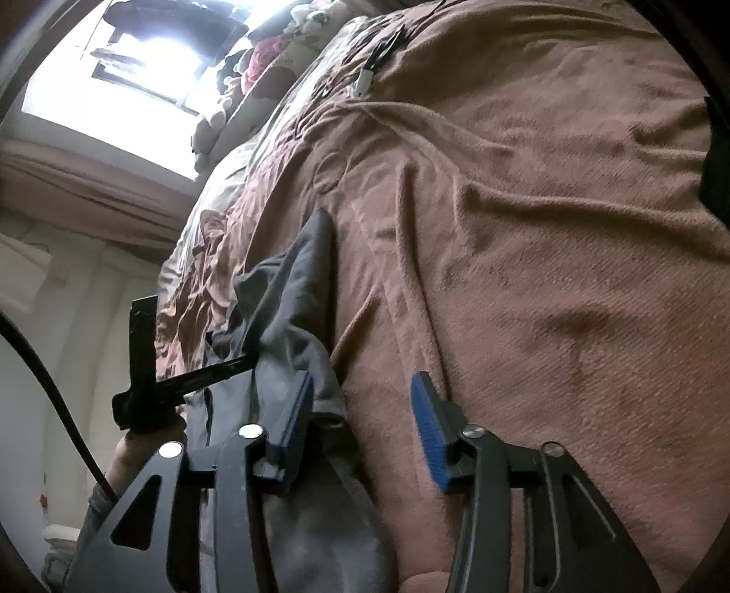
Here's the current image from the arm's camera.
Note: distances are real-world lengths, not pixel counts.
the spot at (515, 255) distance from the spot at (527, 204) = 3.0 centimeters
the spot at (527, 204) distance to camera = 12.9 centimeters
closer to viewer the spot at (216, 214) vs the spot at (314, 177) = the spot at (314, 177)
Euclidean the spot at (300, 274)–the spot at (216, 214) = 62.4 centimeters
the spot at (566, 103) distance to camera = 11.7 centimeters
